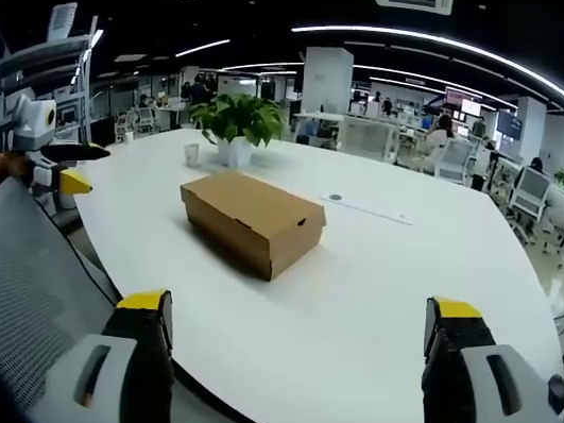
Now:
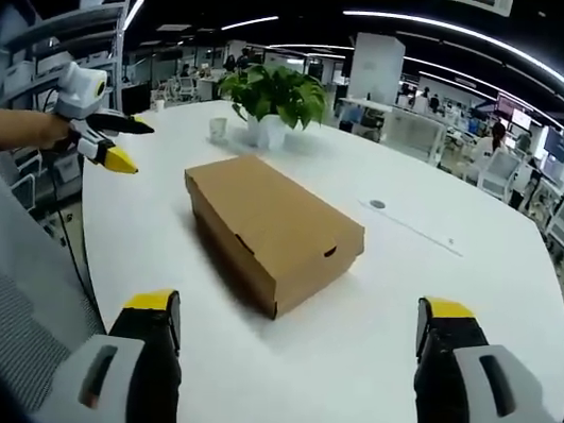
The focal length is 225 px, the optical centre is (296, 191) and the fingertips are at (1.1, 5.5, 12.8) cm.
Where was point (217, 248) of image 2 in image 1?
[215, 239]
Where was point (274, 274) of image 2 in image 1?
[267, 236]
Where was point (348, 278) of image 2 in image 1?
[321, 249]
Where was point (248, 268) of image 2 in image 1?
[245, 243]
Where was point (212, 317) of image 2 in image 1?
[220, 285]
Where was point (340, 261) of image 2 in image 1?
[311, 232]
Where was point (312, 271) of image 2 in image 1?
[293, 238]
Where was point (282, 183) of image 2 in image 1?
[259, 185]
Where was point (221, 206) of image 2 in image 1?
[218, 204]
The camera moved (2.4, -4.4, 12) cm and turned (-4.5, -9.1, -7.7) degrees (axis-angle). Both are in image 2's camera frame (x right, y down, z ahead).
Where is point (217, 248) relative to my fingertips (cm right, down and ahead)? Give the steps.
Match in image 1: (215, 239)
Lens distortion: small
With the camera's turn undone = (215, 239) rotated by (4.5, 9.1, 7.7) degrees = (250, 211)
Parallax in y = 211 - 248 = -37 px
Pixels from centre = 211 - 191 = 20 px
Depth = (focal length * move down - pixels from centre * move ahead) / parallax = (225 * (-4.4) - 20 * 12) / (-37) = (-990 - 240) / (-37) = -1230 / (-37) = 33.2 cm
Right of the camera ≈ -12.6 cm
Down from the camera ≈ 8.9 cm
From the fingertips = (right, down, depth) - fingertips = (-12.6, 8.9, 33.2) - (1.1, 5.5, 12.8) = (-13.7, 3.4, 20.4) cm
Would the fingertips close on that exact spot? no
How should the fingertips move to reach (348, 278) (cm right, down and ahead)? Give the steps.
Match in image 1: (321, 249)
Lens distortion: too large to triangulate
Depth by eye ≈ 33.0 cm
Right of the camera ≈ 8.2 cm
Down from the camera ≈ 13.8 cm
From the fingertips = (right, down, depth) - fingertips = (8.2, 13.8, 33.0) - (1.1, 5.5, 12.8) = (7.1, 8.3, 20.2) cm
Would the fingertips close on that exact spot? no
